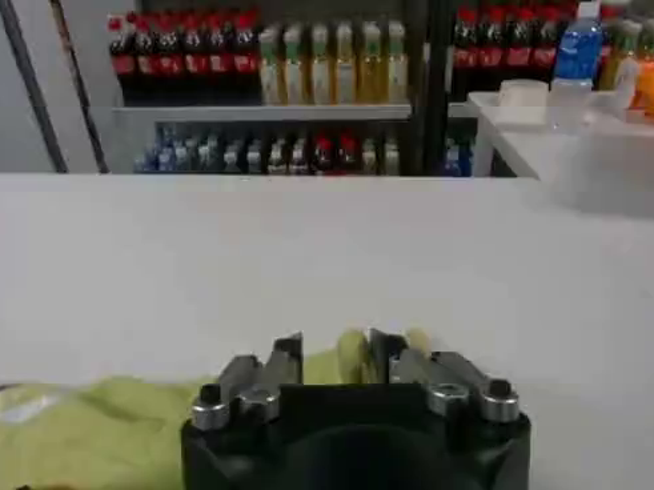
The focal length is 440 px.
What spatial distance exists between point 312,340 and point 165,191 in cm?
36.7

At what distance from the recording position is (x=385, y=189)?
0.578m

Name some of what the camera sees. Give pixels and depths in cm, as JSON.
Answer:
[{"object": "T-shirt", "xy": [72, 425], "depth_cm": 24.0}]

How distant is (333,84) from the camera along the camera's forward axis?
4.168 feet

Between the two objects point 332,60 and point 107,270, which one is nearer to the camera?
point 107,270

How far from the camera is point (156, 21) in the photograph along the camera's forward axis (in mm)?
1294

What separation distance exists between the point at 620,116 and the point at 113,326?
0.979 meters

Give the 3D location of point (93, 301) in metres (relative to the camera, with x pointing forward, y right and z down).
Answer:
(0.384, -0.204, 0.049)

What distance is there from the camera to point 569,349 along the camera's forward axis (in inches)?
12.45

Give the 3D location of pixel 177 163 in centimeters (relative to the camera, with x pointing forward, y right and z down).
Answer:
(138.8, -46.8, -25.6)

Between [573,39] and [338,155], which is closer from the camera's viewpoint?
[573,39]

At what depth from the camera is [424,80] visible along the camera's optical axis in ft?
3.810

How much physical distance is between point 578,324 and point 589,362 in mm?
43

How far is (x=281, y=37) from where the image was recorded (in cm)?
126.6

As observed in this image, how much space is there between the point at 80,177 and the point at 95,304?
34.5 cm

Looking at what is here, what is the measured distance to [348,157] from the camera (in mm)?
1342

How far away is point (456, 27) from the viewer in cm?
115.5

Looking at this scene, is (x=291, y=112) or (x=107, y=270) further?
(x=291, y=112)
